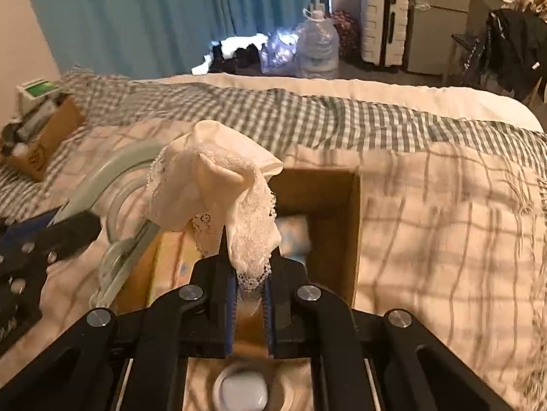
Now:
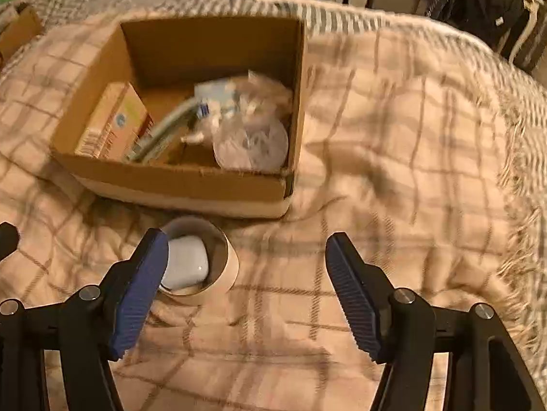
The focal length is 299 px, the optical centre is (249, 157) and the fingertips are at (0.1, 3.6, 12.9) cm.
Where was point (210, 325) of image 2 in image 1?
out of view
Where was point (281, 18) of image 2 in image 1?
[336, 161]
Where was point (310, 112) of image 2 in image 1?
[361, 251]
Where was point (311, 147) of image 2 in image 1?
[361, 287]
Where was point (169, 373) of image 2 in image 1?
out of view
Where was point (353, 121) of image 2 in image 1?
[401, 257]
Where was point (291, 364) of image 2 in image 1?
out of view
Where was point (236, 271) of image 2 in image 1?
[291, 402]
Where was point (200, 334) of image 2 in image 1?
out of view
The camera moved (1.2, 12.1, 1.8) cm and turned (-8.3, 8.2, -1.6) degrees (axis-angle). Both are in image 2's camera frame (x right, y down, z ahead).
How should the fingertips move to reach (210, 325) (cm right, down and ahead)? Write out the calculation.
Same point in image 1: out of view, so can't triangulate
Depth by eye ≈ 20.7 cm
Right of the camera ≈ -3.0 cm
Down from the camera ≈ 13.3 cm
From the fingertips = (right, down, depth) - fingertips = (-3.0, 13.3, 20.7) - (0.1, 3.6, 12.9) = (-3.1, 9.7, 7.8) cm
Would the fingertips close on that exact spot? no
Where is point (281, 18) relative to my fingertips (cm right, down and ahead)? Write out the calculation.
Same point in image 1: (336, 161)
Lens distortion: too large to triangulate
Depth by eye ≈ 29.4 cm
Right of the camera ≈ 3.5 cm
Down from the camera ≈ -14.9 cm
From the fingertips = (right, down, depth) - fingertips = (3.5, -14.9, 29.4) - (0.1, 3.6, 12.9) = (3.4, -18.5, 16.5) cm
Would the fingertips close on that exact spot? no
